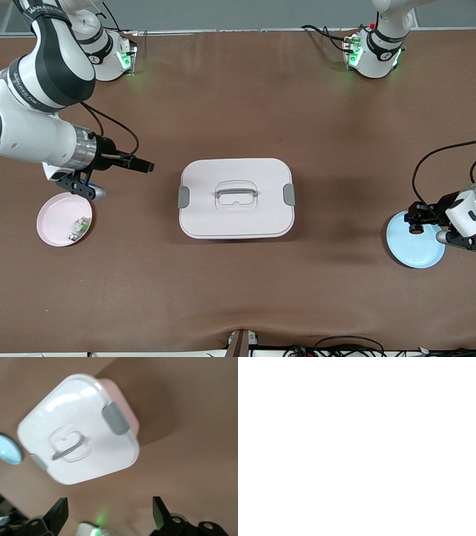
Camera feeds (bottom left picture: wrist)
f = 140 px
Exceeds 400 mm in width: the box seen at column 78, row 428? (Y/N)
N

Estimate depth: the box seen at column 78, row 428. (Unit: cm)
About 33 cm from the camera.

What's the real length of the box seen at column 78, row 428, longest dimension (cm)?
Roughly 34 cm at its longest.

